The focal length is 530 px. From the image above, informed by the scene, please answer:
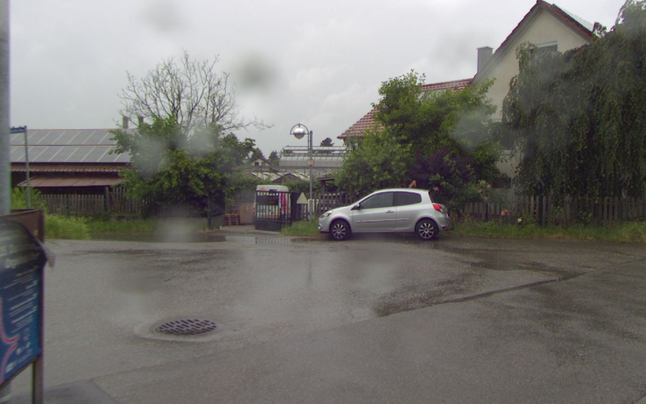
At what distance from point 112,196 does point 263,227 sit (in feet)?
25.3

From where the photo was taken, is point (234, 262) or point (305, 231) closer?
point (234, 262)

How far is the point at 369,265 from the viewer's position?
9.65 metres

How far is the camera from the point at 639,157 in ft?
51.0

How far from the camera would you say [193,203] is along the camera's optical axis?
20936 millimetres

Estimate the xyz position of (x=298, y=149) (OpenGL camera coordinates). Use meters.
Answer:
(-2.72, 5.49, -57.27)

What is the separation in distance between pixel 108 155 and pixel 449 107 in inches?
614

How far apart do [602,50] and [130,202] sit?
57.3 feet

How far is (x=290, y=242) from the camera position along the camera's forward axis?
15.3 meters

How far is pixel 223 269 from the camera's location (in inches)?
349

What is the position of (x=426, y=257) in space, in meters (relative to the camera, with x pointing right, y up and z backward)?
(2.17, -1.11, -11.28)

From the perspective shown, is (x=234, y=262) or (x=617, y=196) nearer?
(x=234, y=262)

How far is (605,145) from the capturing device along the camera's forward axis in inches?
643

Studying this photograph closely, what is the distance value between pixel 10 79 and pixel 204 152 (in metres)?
17.9

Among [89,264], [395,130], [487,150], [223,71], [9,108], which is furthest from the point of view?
[223,71]

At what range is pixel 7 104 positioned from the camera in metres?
2.90

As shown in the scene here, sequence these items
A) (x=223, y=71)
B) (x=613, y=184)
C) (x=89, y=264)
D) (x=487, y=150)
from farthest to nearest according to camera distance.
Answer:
(x=223, y=71) → (x=487, y=150) → (x=613, y=184) → (x=89, y=264)

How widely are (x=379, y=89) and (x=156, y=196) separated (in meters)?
9.54

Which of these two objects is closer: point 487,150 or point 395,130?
point 487,150

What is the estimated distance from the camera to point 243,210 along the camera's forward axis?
118ft

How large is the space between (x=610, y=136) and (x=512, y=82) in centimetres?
391

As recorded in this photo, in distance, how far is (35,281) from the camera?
732 centimetres

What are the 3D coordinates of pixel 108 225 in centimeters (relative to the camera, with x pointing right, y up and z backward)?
(-834, -90, -2048)
